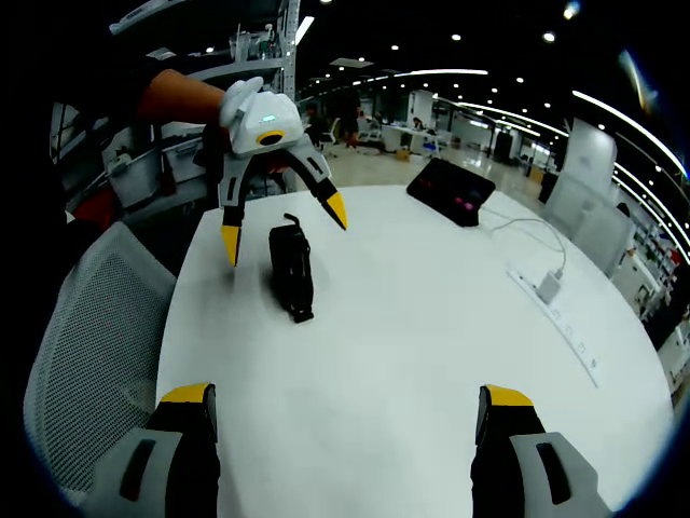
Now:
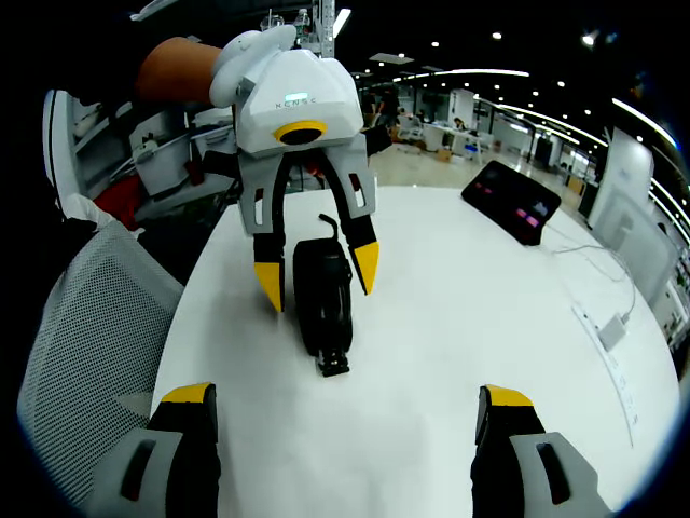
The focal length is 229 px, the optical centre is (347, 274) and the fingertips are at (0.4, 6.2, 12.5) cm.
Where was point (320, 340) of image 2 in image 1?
[290, 294]
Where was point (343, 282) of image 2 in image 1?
[304, 252]
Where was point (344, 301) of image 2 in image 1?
[306, 265]
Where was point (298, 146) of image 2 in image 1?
[268, 146]
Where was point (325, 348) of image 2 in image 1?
[294, 299]
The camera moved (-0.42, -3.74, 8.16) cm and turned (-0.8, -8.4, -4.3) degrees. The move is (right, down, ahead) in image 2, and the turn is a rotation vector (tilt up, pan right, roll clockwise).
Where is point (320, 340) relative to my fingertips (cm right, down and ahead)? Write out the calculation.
Match in image 1: (290, 294)
Lens distortion: small
Without the rotation = (290, 294) rotated by (0.8, 8.4, 4.3) degrees = (323, 287)
Parallax in y = 287 - 340 = -53 px
Pixels from centre = 287 - 274 = 13 px
Depth = (focal length × move down - pixels from centre × move ahead) / parallax = (229 × (-3.74) - 13 × 8.16) / (-53) = (-856.46 - 106.08) / (-53) = -962.54 / (-53) = 18.2 cm
Right of the camera ≈ -2.2 cm
Down from the camera ≈ 5.4 cm
Offset = (right, down, depth) - fingertips = (-2.2, 5.4, 18.2) - (0.4, 6.2, 12.5) = (-2.6, -0.8, 5.7) cm
Between the fingers? no
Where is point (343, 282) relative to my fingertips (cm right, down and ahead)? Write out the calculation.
Match in image 1: (304, 252)
Lens distortion: small
Without the rotation = (304, 252) rotated by (0.8, 8.4, 4.3) degrees = (340, 247)
Parallax in y = 247 - 282 = -35 px
Pixels from centre = 247 - 274 = -27 px
Depth = (focal length × move down - pixels from centre × move ahead) / parallax = (229 × (-3.74) - (-27) × 8.16) / (-35) = (-856.46 - (-220.32)) / (-35) = -636.14 / (-35) = 18.2 cm
Right of the camera = (x - centre x) × depth / focal length = (343 - 347) × 18.2 / 229 = -0.3 cm
Down from the camera = (y - centre y) × depth / focal length = (282 - 274) × 18.2 / 229 = 0.6 cm
Offset = (right, down, depth) - fingertips = (-0.3, 0.6, 18.2) - (0.4, 6.2, 12.5) = (-0.7, -5.6, 5.7) cm
Between the fingers? no
